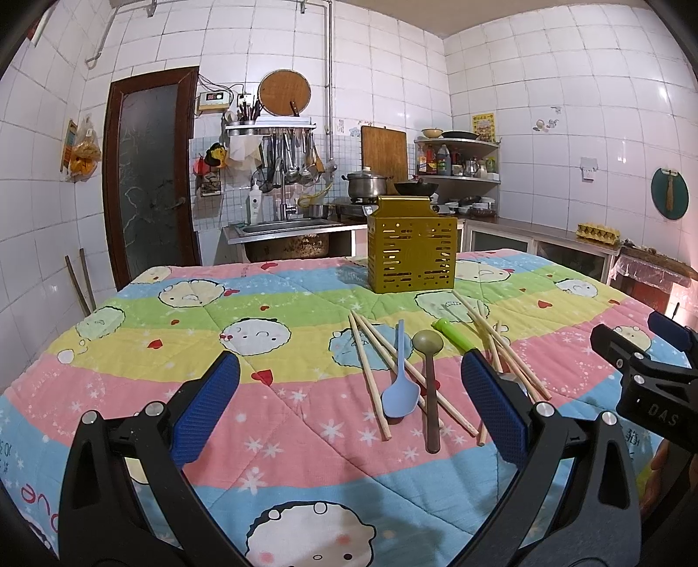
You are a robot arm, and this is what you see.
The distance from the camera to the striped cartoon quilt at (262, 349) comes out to 0.29 meters.
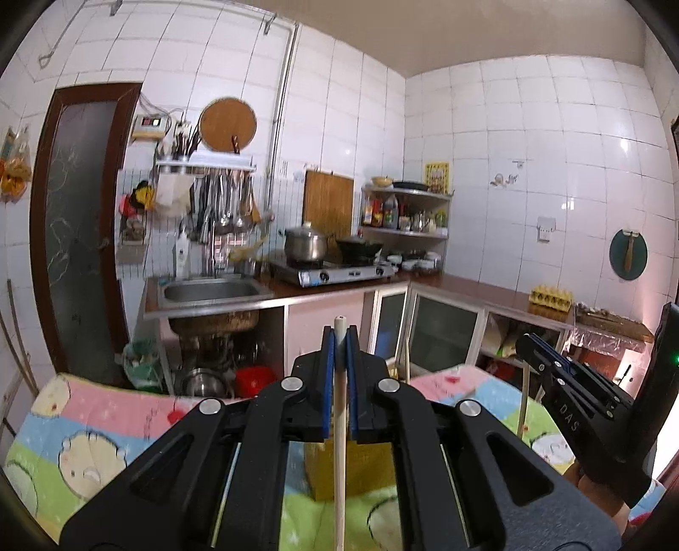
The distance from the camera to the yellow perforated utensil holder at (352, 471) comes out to 0.24 meters.
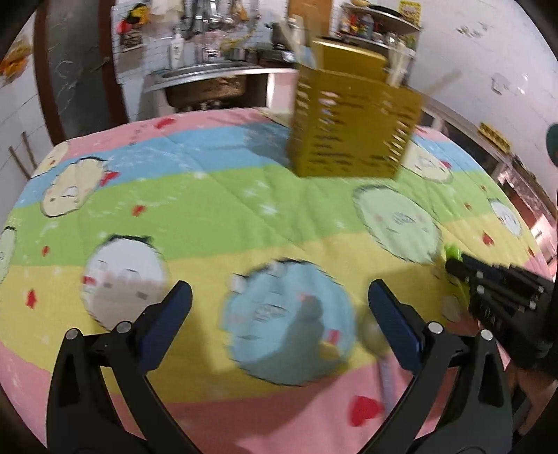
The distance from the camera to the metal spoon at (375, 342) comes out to 0.12 meters.
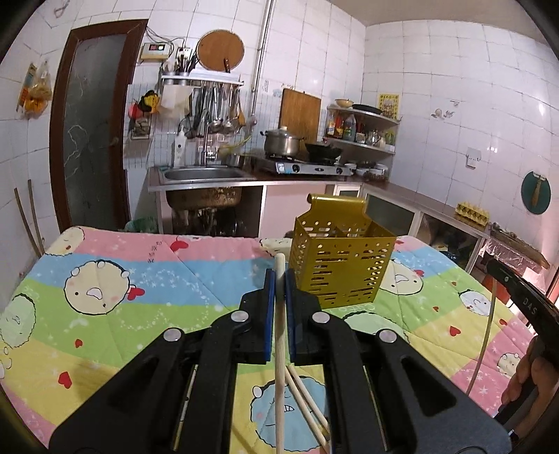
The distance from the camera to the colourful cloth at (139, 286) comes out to 0.29 meters.
